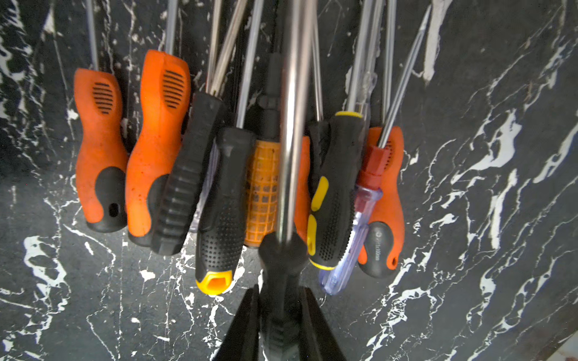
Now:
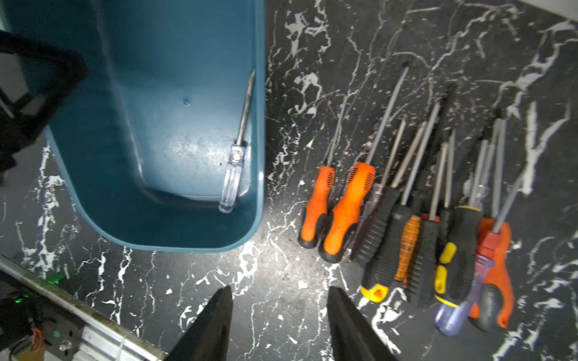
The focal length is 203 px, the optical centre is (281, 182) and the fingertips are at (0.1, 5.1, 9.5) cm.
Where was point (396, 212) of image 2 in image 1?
[225, 143]
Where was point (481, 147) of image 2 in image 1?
[365, 1]
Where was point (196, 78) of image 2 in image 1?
out of view
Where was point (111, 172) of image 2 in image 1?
out of view
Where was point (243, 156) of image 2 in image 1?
out of view
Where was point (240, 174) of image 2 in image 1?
out of view
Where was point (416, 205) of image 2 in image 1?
[271, 122]
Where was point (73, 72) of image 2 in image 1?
out of view
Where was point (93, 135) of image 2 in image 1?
out of view
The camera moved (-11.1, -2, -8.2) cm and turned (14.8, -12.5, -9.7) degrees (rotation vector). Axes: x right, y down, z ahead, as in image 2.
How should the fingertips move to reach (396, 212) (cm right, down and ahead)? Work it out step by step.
In image 1: (225, 143)
Lens distortion: small
Without the rotation = (225, 143) rotated by (-14.8, 12.5, 9.7) degrees = (274, 192)
Parallax in x = 274 - 396 = -122 px
Pixels from centre = 274 - 281 = -7 px
Depth = (focal length * move right - pixels from centre * move ahead) / parallax = (203 * (-11.1) - (-7) * (-8.2)) / (-122) = (-2253.3 - 57.4) / (-122) = -2310.7 / (-122) = 18.9 cm
Right of the camera ≈ 10.8 cm
Down from the camera ≈ 2.6 cm
From the fingertips = (right, down, depth) - fingertips = (10.8, 2.6, 18.9) - (0.1, 5.1, 9.5) = (10.7, -2.5, 9.4) cm
Would the fingertips close on that exact spot? no
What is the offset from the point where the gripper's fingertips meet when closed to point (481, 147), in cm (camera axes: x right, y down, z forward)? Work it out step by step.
In image 1: (365, 1)
Lens distortion: small
Without the rotation = (365, 1) rotated by (-14.8, 12.5, 9.7) degrees = (428, 82)
Parallax in y = 82 - 147 = -65 px
Pixels from centre = 82 - 182 = -100 px
Depth = (focal length * move down - pixels from centre * move ahead) / parallax = (203 * (-2) - (-100) * (-8.2)) / (-65) = (-406 - 820) / (-65) = -1226 / (-65) = 18.9 cm
Right of the camera ≈ 18.8 cm
Down from the camera ≈ -3.1 cm
From the fingertips = (right, down, depth) - fingertips = (18.8, -3.1, 18.9) - (0.1, 5.1, 9.5) = (18.7, -8.2, 9.4) cm
Would the fingertips close on that exact spot? no
